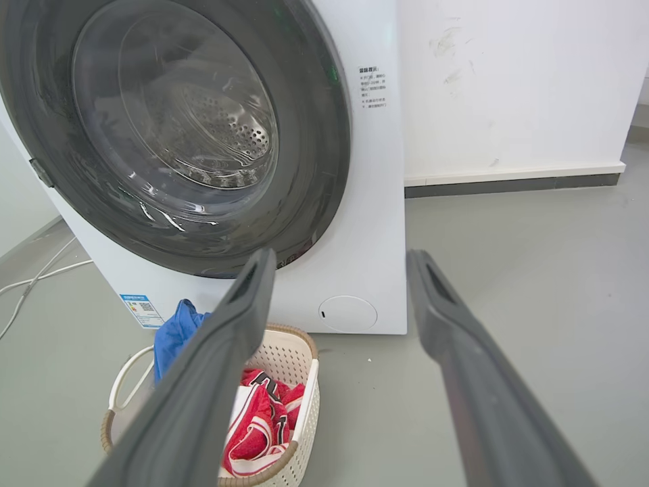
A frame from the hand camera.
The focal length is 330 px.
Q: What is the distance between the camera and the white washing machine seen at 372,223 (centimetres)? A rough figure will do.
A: The camera is 51 cm from the white washing machine seen at 372,223.
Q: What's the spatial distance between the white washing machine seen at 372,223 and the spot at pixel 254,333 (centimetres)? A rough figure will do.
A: roughly 44 cm
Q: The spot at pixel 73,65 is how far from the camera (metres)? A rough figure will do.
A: The camera is 0.45 m from the spot at pixel 73,65.
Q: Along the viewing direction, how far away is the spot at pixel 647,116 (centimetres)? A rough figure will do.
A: Roughly 122 cm.
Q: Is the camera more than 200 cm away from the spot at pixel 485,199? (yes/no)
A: no
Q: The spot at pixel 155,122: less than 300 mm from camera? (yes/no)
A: no
